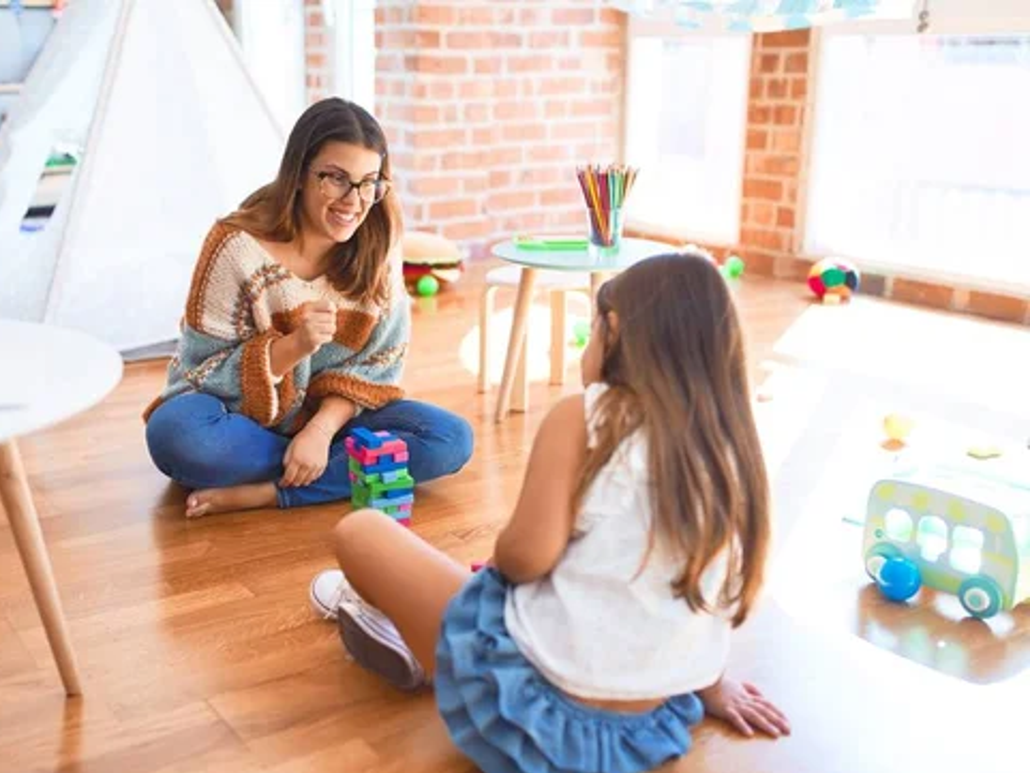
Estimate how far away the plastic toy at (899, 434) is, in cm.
223.8
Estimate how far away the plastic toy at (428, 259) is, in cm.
360.5
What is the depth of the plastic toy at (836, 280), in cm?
342.6
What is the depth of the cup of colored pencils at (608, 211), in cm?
217.2
